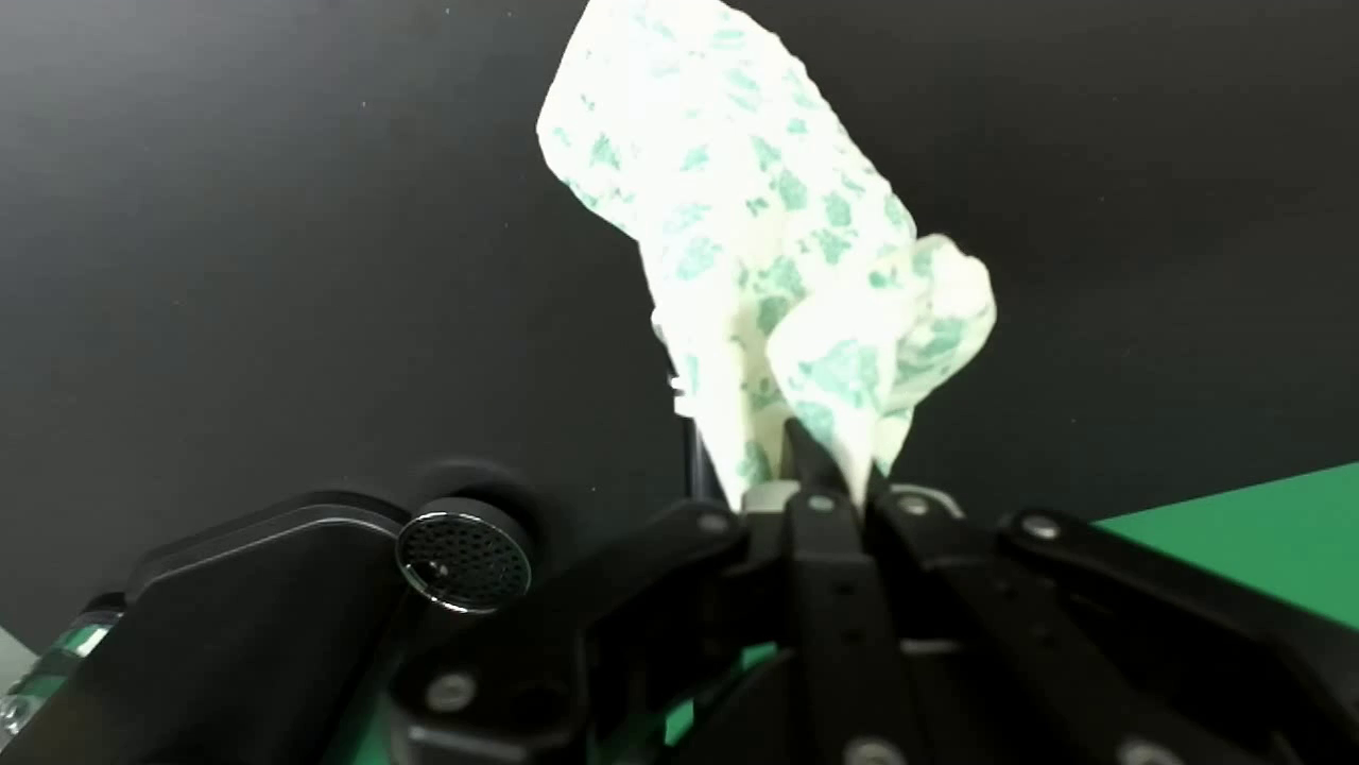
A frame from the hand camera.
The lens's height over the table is 15.2 in.
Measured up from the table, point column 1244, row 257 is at 0.0 in.
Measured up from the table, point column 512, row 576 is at 1.2 in.
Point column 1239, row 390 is 0.0 in above the table.
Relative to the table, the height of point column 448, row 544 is 1.3 in.
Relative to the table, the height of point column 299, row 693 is 5.1 in.
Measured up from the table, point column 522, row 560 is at 1.2 in.
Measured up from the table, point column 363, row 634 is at 3.2 in.
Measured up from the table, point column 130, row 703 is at 5.2 in.
